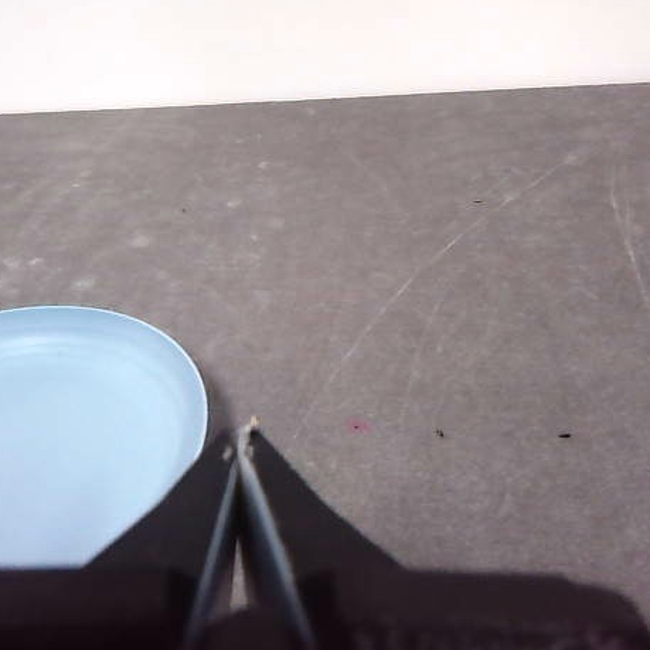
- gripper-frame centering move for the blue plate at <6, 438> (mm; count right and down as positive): [-111, 91]
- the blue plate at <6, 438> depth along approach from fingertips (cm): 15.1
